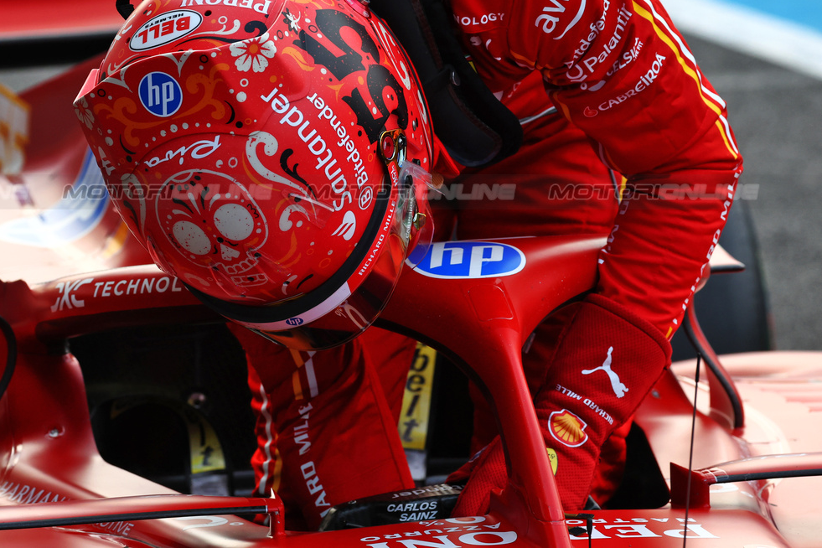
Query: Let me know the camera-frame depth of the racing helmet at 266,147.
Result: Around 1.15 m.
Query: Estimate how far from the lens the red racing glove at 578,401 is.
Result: The camera is 1.32 m from the red racing glove at 578,401.
